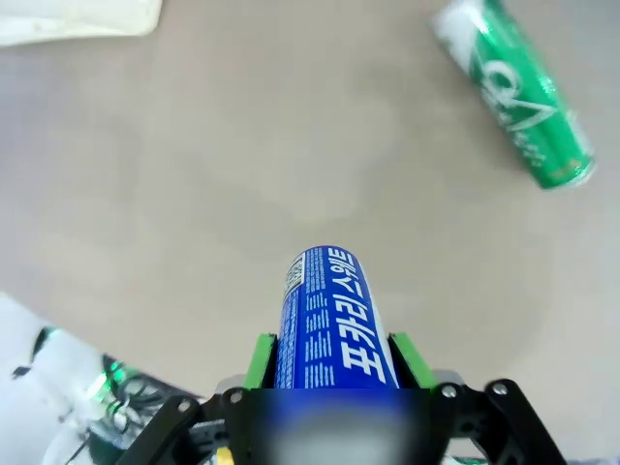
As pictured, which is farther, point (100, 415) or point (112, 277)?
point (100, 415)

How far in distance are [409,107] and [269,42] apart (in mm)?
110

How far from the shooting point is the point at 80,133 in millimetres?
271

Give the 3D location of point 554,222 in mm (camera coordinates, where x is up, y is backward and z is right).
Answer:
(13, -232, 196)

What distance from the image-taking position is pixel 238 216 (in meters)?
0.274

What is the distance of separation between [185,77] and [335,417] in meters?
0.255

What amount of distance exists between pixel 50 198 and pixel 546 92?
1.452 feet

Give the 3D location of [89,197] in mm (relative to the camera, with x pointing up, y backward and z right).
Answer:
(41, -293, -214)

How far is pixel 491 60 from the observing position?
0.164 meters

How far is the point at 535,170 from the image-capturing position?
193 millimetres

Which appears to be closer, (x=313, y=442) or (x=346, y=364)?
(x=313, y=442)

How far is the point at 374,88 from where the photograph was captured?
0.224m

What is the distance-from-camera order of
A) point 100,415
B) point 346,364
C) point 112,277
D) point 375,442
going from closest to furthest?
point 375,442, point 346,364, point 112,277, point 100,415

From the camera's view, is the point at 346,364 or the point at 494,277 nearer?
the point at 346,364

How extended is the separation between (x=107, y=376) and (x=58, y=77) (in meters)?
0.464

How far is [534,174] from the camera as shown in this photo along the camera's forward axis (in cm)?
19.8

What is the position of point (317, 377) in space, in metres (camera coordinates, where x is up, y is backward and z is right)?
(-0.042, -0.102, 0.002)

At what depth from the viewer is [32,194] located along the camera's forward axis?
30.5cm

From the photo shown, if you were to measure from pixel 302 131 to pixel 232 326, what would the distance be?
0.616 feet

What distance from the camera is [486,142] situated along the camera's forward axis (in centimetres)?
22.3

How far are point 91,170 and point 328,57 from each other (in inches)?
9.28

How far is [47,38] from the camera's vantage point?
234mm

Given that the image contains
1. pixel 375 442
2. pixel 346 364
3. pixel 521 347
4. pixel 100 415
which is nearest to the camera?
pixel 375 442
